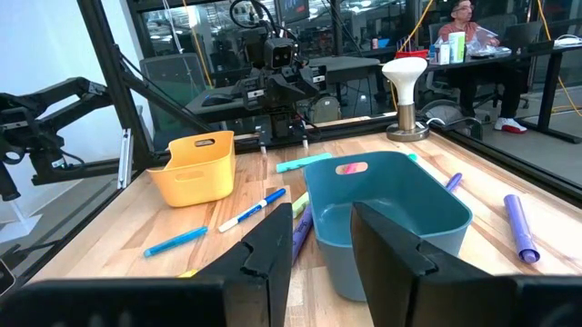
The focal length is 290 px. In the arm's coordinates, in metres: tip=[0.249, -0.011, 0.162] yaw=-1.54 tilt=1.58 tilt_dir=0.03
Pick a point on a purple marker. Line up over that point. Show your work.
Purple marker: at (528, 253)
Going straight down, the gripper lands: below the image
Gap right in the image ≈ 0.205 m
Gap up in the image ≈ 0.153 m
Image right, in the arm's axes = (cos(yaw), sin(yaw)) = (cos(-1.54), sin(-1.54)) = (0.031, -1.000)
Image up, in the arm's axes = (-sin(yaw), cos(yaw)) = (1.000, 0.031)
Move = gap right · image right + gap up · image up = 0.205 · (0.031, -1.000) + 0.153 · (1.000, 0.031) = (0.159, -0.200) m
New position = tip + move = (0.249, -0.011) + (0.159, -0.200) = (0.408, -0.211) m
Distance to move = √(0.159² + (-0.200)²) = 0.256 m
Lined up before moving (within 0.02 m)? 0.256 ≥ 0.02, so no
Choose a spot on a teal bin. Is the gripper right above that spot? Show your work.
Teal bin: at (393, 186)
Going straight down, the gripper lands: below the image
Gap right in the image ≈ 0.107 m
Gap up in the image ≈ 0.288 m
Image right, in the arm's axes = (cos(yaw), sin(yaw)) = (cos(-1.54), sin(-1.54)) = (0.031, -1.000)
Image up, in the arm's axes = (-sin(yaw), cos(yaw)) = (1.000, 0.031)
Move = gap right · image right + gap up · image up = 0.107 · (0.031, -1.000) + 0.288 · (1.000, 0.031) = (0.291, -0.098) m
New position = tip + move = (0.249, -0.011) + (0.291, -0.098) = (0.540, -0.109) m
Distance to move = √(0.291² + (-0.098)²) = 0.307 m
Lined up (within 0.02 m)? 0.307 ≥ 0.02, so no
